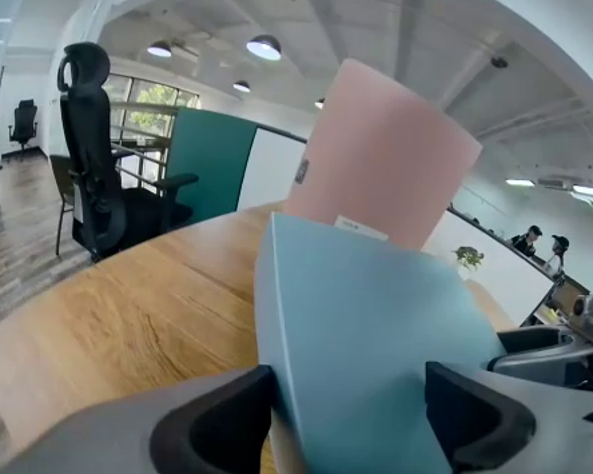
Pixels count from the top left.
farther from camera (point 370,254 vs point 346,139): point 346,139
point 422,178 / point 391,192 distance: 5.1 cm
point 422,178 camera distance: 25.1 cm
